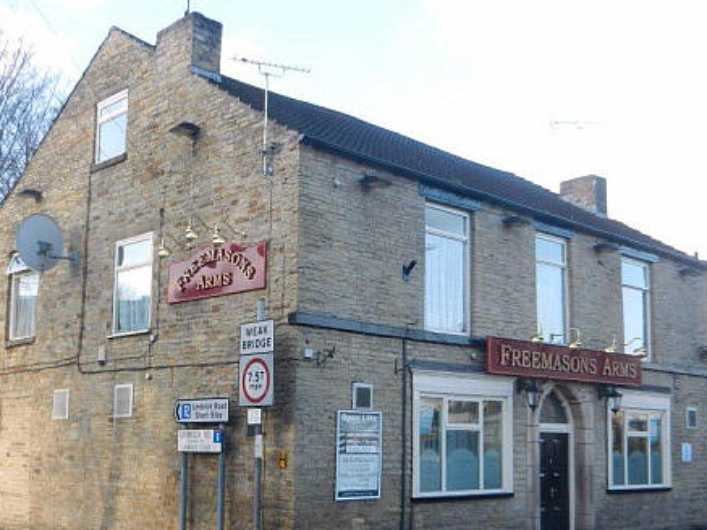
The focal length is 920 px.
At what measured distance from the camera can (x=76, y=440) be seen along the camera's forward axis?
54.8ft

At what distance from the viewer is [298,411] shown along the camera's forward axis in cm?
1285

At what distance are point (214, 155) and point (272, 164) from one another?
1572mm

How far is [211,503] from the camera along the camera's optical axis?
13.8 m

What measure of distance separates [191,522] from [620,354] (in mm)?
9388

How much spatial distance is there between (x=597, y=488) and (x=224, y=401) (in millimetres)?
8423

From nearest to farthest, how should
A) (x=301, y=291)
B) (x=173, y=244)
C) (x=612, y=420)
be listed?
(x=301, y=291), (x=173, y=244), (x=612, y=420)

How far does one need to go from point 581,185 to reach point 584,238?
634cm

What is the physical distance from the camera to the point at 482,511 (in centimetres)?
1547

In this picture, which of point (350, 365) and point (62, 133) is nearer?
point (350, 365)

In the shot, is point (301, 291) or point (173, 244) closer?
point (301, 291)

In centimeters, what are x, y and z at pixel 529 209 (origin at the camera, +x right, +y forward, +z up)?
(322, 1718, 101)

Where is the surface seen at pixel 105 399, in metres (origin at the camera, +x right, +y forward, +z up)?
(-4.43, 16.20, -2.42)

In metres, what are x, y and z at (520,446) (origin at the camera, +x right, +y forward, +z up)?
(2.94, 16.42, -3.23)

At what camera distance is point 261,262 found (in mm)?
13759

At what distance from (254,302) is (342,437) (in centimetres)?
239

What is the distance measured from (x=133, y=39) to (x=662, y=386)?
1322 cm

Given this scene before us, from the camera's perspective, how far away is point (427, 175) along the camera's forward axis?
1526 centimetres

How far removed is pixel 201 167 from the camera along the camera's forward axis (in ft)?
50.1

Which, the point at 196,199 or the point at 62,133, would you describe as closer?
the point at 196,199

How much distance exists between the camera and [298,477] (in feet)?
41.5

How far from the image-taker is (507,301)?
16864 millimetres

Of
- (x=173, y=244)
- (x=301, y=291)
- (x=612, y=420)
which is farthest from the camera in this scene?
(x=612, y=420)
